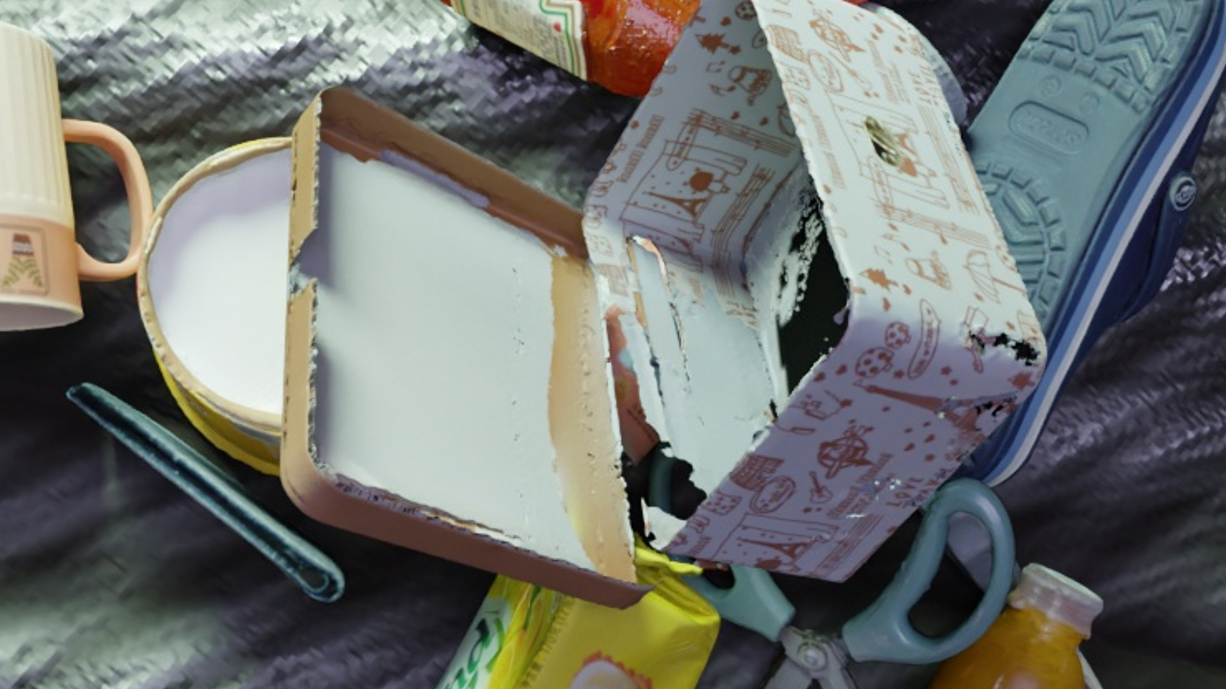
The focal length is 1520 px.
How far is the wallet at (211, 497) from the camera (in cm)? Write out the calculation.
Opposite edges: (83, 382), (343, 594)
True size across the view ≈ 13.3 cm
Size in pixels = sqrt((343 - 83)^2 + (594 - 382)^2) = 335 px
Depth = focal length * true size / size in pixels = 1520 * 13.3 / 335 = 60.3 cm
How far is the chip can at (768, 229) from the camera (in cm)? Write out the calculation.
Opposite edges: (719, 0), (716, 484)
True size across the view ≈ 21.8 cm
Size in pixels = sqrt((719 - 716)^2 + (484 - 0)^2) = 484 px
Depth = focal length * true size / size in pixels = 1520 * 21.8 / 484 = 68.5 cm
